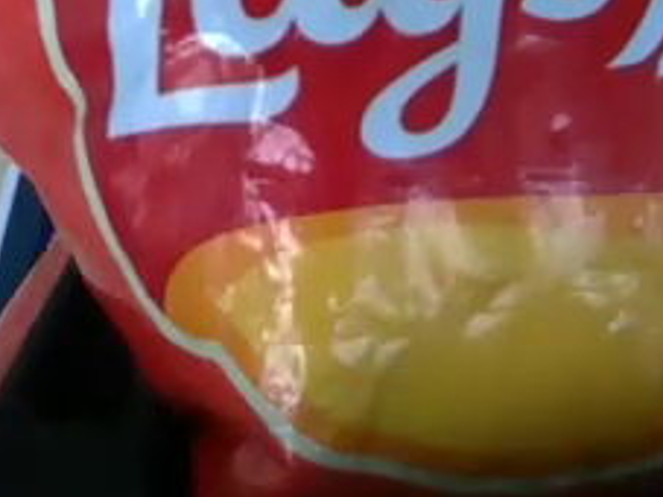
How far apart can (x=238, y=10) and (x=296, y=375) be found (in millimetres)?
27

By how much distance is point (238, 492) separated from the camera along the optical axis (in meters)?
0.076

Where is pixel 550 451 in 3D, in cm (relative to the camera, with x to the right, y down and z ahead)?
(1.7, 1.6, 7.6)

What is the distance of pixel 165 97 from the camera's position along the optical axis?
67mm

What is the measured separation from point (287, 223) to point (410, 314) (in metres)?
0.011

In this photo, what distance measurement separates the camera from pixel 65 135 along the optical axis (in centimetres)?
7.0

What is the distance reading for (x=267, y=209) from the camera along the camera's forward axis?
68 mm

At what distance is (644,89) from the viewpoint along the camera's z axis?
71 millimetres

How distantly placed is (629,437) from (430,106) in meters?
0.031

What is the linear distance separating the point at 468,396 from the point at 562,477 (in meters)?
0.011

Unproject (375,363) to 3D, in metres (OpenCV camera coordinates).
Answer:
(0.003, 0.008, 0.071)

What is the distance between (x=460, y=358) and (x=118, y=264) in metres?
0.027

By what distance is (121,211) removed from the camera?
7.1 cm

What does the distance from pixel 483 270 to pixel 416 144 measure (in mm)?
11

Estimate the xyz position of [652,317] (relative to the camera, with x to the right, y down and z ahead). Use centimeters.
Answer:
(2.5, 0.5, 7.6)

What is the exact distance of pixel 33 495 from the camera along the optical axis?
0.243 feet

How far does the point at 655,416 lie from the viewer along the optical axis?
77mm

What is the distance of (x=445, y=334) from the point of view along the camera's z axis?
0.071 m
